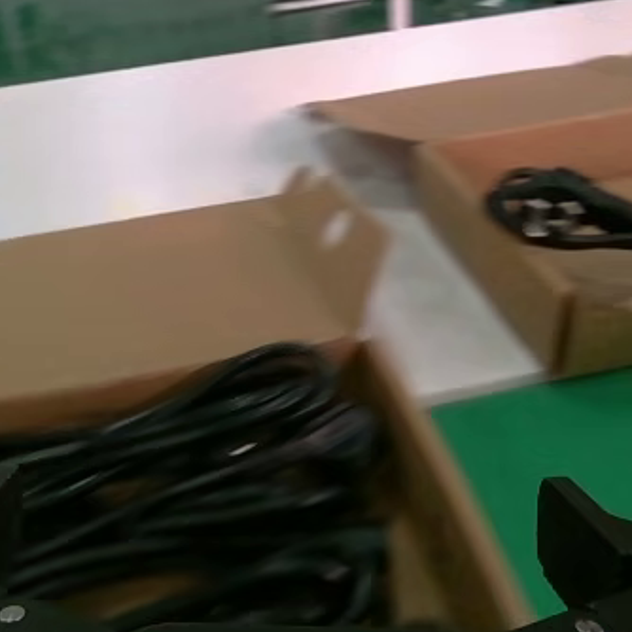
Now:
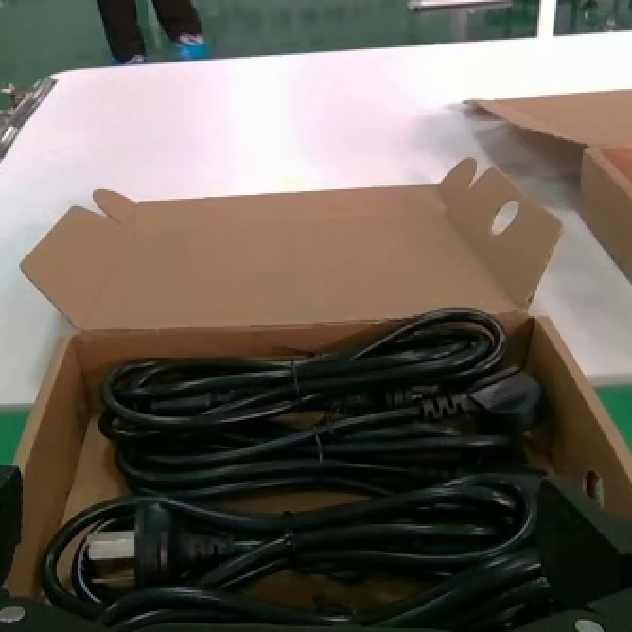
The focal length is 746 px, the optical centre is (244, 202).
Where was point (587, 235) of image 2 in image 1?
[427, 236]
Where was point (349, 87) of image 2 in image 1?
[186, 100]
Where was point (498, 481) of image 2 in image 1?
[329, 545]
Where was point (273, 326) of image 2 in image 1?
[79, 386]
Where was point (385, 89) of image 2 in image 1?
[223, 99]
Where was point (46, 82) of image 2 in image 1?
out of view
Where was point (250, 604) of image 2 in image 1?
out of view
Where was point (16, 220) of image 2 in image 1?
out of view
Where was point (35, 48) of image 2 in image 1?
out of view
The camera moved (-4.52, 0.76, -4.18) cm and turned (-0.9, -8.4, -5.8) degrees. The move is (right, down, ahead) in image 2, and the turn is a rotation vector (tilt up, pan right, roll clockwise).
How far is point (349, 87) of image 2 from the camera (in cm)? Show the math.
Match in image 1: (186, 100)
Lens distortion: small
With the camera's turn undone = (186, 100) rotated by (0.9, 8.4, 5.8) degrees = (307, 88)
Shift in x = 307 - 349 = -42 px
Pixels from centre = 307 - 244 = 63 px
Depth = (focal length * move right - pixels from centre * move ahead) / shift = (746 * (-4.52) - 63 * (-4.18)) / (-42) = (-3371.92 - (-263.34)) / (-42) = -3108.58 / (-42) = 74.0 cm
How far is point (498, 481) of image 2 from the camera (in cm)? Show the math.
Match in image 1: (329, 545)
Lens distortion: small
With the camera's turn undone = (329, 545) rotated by (0.9, 8.4, 5.8) degrees = (406, 552)
Shift in x = 406 - 498 = -92 px
Pixels from centre = 406 - 244 = 162 px
Depth = (focal length * move right - pixels from centre * move ahead) / shift = (746 * (-4.52) - 162 * (-4.18)) / (-92) = (-3371.92 - (-677.16)) / (-92) = -2694.76 / (-92) = 29.3 cm
